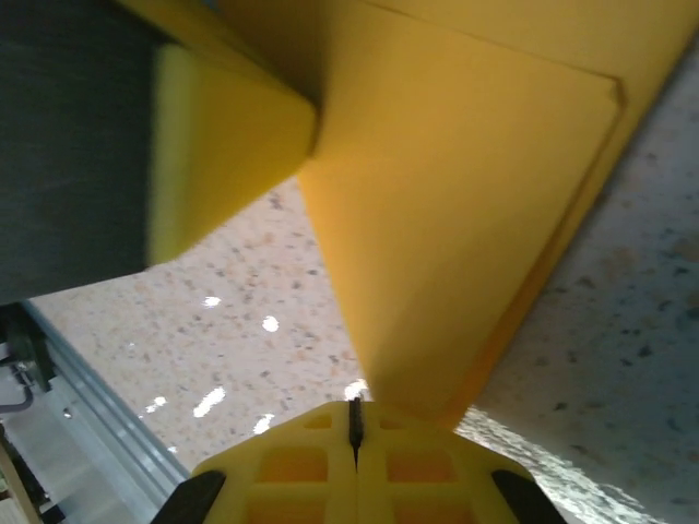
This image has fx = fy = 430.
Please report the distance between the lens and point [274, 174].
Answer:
8.3 cm
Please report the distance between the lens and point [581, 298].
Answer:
6.9 cm
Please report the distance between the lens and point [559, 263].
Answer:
7.0 cm
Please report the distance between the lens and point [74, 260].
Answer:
6.5 cm
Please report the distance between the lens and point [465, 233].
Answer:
7.5 cm
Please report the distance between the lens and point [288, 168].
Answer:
8.7 cm
